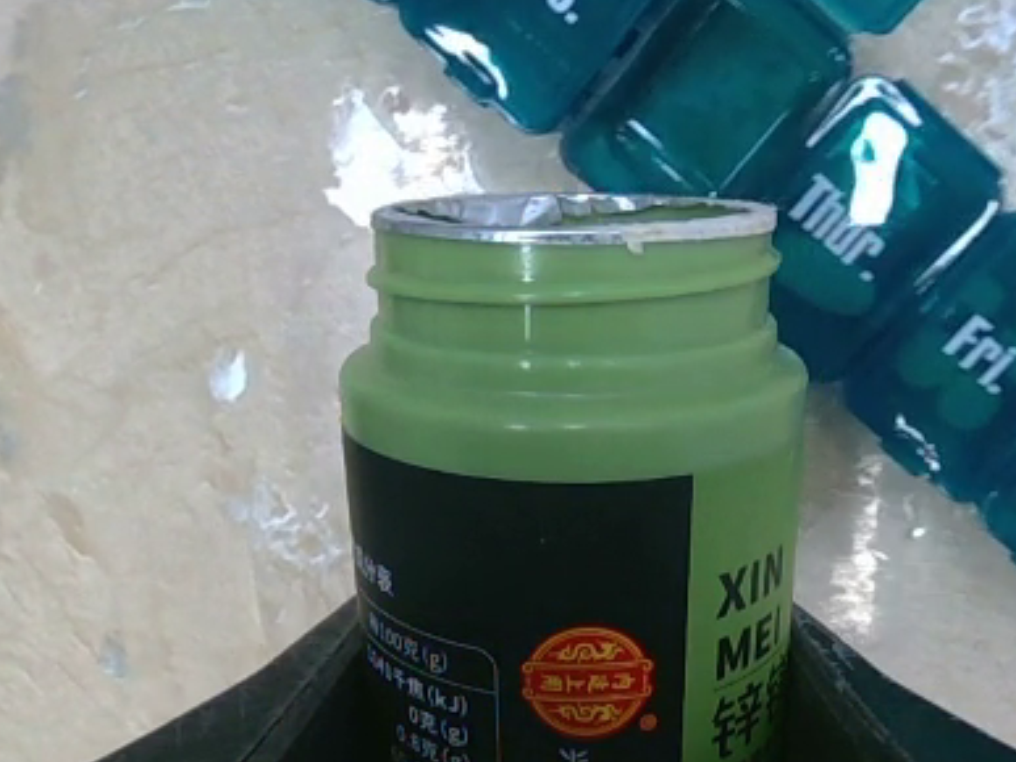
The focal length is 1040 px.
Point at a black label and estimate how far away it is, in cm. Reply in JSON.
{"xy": [523, 605], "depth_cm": 9.5}
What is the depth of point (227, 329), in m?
0.192
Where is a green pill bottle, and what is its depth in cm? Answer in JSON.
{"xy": [571, 395], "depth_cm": 9.0}
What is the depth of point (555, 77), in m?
0.149
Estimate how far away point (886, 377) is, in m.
0.155
